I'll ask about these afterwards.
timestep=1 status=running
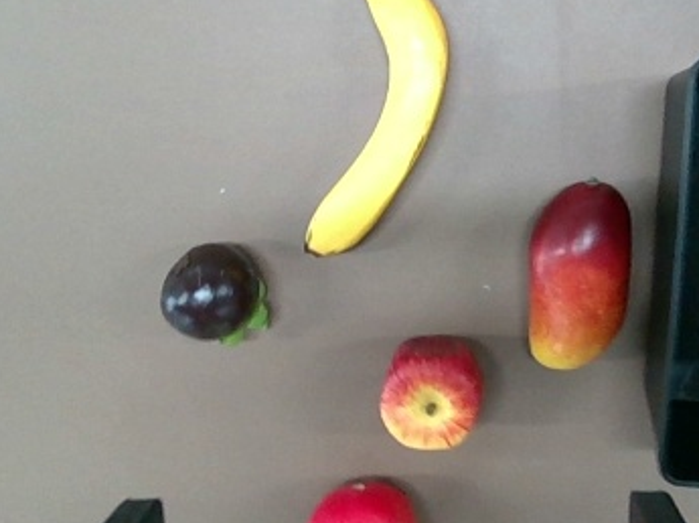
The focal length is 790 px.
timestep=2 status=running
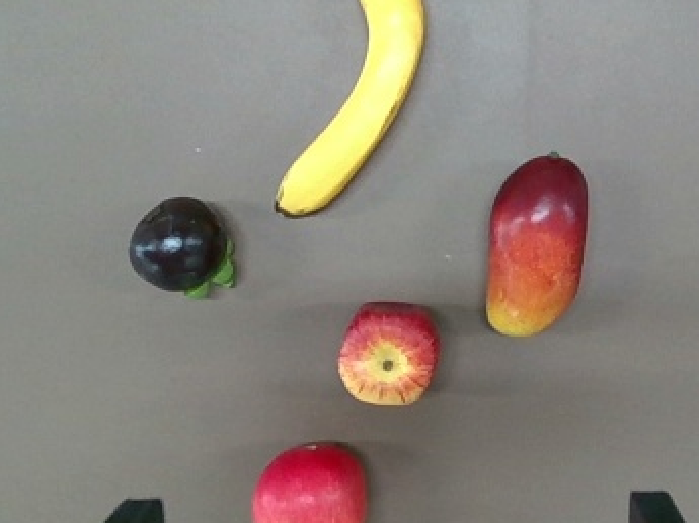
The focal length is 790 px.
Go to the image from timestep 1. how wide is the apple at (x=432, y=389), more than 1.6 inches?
Yes.
